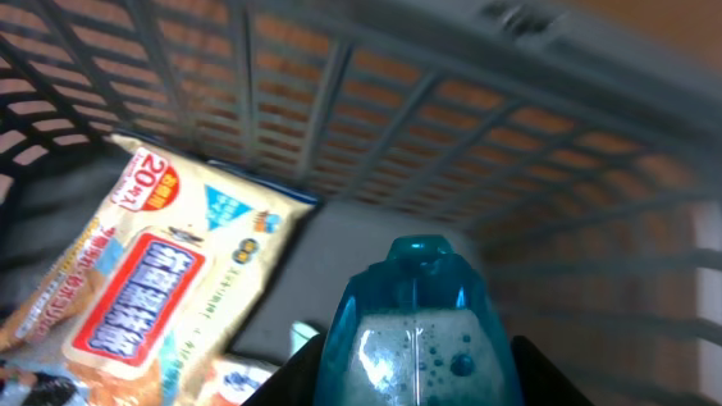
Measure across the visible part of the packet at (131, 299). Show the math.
Actual size ≈ 11.0 cm
Edges: (60, 257), (218, 350)
Apparent size = √((218 − 60)² + (350 − 257)²) = 183 px
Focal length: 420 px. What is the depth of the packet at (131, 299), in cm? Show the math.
Distance = focal length × actual size / apparent size = 420 × 11.0 / 183 = 25.2 cm
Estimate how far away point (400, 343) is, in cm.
7.3
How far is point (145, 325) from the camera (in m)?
0.27
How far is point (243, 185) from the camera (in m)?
0.28
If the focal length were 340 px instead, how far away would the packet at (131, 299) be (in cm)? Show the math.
Distance = focal length × actual size / apparent size = 340 × 11.0 / 183 = 20.4 cm
